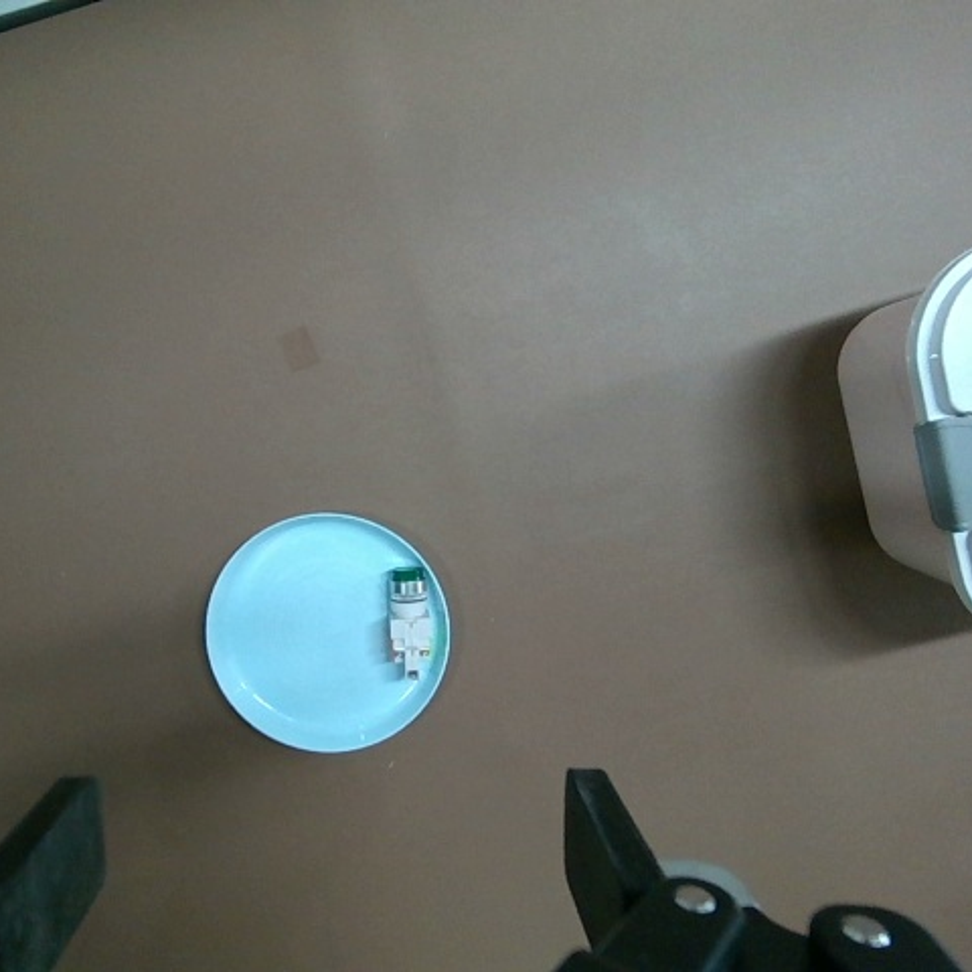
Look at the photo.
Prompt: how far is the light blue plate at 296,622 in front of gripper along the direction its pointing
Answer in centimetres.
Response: 43.4 cm

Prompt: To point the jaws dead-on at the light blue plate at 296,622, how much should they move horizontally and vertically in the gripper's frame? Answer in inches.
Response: 2.4 in to the left, 2.9 in down

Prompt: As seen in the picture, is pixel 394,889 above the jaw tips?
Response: no

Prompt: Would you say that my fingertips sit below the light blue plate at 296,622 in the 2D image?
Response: yes

